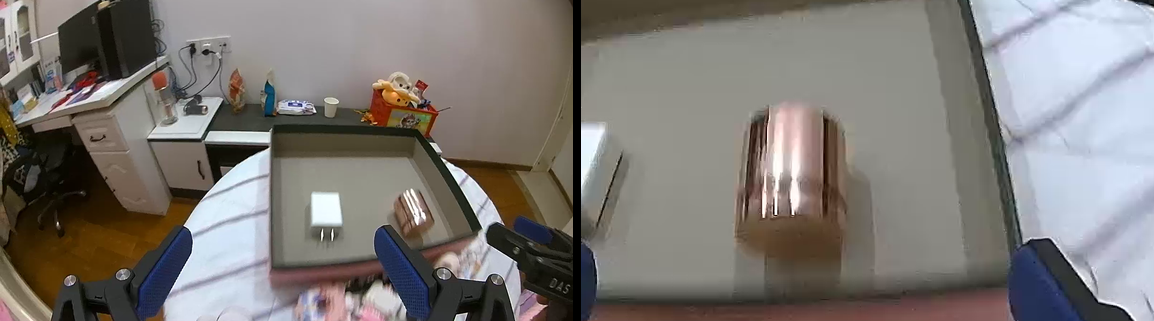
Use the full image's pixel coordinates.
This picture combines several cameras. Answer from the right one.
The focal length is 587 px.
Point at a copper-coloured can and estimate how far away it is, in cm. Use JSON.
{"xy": [794, 181], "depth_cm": 22.5}
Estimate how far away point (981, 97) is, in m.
0.24
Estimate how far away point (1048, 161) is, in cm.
25.6
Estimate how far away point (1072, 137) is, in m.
0.26
